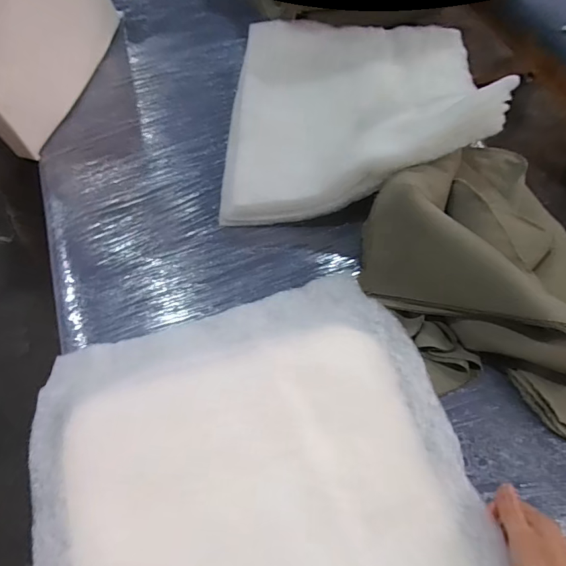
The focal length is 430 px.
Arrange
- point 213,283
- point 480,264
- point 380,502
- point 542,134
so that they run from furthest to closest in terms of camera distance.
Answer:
point 542,134 > point 213,283 > point 480,264 > point 380,502

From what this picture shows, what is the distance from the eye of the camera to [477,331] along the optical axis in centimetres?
69.6

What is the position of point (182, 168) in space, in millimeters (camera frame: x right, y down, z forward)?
(-205, -232, 879)

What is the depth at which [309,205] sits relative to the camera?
765 millimetres

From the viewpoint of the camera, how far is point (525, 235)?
745 millimetres

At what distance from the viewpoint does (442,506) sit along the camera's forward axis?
0.54 meters

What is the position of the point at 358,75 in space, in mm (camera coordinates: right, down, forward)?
(161, -447, 929)

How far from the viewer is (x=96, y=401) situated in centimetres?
58.1

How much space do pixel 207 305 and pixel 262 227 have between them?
18.6 centimetres

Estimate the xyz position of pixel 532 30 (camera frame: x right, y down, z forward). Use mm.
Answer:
(582, -589, 1008)

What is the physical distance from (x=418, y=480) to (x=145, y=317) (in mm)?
479

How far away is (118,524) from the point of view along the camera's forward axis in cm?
52.2

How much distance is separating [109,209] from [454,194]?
624mm

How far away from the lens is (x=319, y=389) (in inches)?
22.98

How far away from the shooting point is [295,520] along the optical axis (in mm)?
535

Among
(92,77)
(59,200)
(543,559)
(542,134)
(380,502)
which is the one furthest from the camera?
(542,134)

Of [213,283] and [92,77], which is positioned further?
[92,77]

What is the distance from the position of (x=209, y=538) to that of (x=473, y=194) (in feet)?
2.03

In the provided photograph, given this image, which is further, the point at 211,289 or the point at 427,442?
the point at 211,289

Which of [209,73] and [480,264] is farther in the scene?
[209,73]

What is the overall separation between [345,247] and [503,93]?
0.34 metres

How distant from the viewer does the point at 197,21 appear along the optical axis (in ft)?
3.57

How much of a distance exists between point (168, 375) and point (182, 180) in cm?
42.4
